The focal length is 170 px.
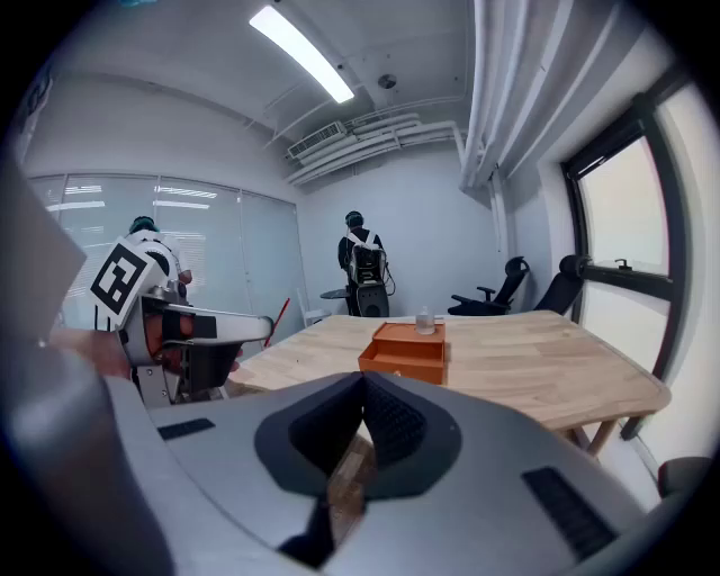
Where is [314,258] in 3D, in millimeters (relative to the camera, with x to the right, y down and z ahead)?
(-848, -515, 2911)

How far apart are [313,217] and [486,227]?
271.5 cm

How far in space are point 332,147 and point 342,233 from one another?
4.244ft

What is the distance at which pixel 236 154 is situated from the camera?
170.0 centimetres

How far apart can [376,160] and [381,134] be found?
553mm

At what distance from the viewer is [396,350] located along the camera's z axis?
1.805ft

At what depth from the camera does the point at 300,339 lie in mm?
800

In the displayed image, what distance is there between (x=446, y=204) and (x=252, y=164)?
285.5cm

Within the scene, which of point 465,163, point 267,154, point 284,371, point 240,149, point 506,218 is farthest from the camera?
point 267,154

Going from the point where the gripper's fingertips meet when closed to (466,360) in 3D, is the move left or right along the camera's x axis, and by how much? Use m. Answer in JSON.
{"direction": "right", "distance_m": 0.330}

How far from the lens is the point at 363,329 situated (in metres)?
0.868

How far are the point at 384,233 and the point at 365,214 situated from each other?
439 millimetres

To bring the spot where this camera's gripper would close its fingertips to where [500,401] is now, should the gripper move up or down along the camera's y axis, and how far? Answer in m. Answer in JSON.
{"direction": "down", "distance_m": 0.202}

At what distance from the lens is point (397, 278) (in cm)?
244.2

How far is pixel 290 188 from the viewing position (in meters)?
2.636

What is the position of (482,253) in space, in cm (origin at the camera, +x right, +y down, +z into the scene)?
(155.5, -43.9, 193.0)

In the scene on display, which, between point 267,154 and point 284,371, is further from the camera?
point 267,154

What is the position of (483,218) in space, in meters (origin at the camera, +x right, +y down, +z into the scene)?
(1.575, -0.897, 1.864)

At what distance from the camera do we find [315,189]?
279.2 cm

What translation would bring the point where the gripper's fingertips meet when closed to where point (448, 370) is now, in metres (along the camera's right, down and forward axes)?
(0.254, 0.188, 0.326)

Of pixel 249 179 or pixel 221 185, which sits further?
pixel 249 179

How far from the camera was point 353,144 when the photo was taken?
76.45 inches

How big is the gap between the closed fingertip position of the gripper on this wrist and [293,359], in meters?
0.608

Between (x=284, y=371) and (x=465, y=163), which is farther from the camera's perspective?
(x=465, y=163)

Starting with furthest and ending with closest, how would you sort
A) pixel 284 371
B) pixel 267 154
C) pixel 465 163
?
pixel 267 154, pixel 465 163, pixel 284 371

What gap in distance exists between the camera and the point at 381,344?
0.570 m

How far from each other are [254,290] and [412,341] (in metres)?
2.317
